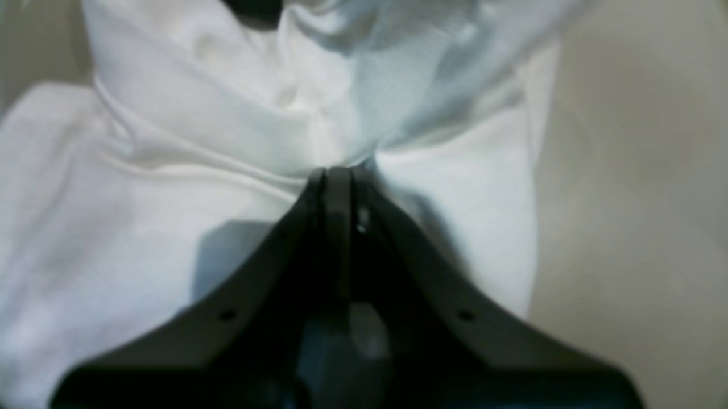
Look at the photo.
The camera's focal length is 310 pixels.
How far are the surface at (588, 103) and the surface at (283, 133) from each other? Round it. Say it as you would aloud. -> thirteen centimetres
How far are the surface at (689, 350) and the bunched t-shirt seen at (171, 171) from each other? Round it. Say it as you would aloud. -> twenty-four centimetres
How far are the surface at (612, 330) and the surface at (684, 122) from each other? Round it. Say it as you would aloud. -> ten centimetres
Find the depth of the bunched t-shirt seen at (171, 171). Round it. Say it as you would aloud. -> eleven centimetres
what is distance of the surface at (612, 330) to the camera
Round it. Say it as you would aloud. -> fourteen centimetres
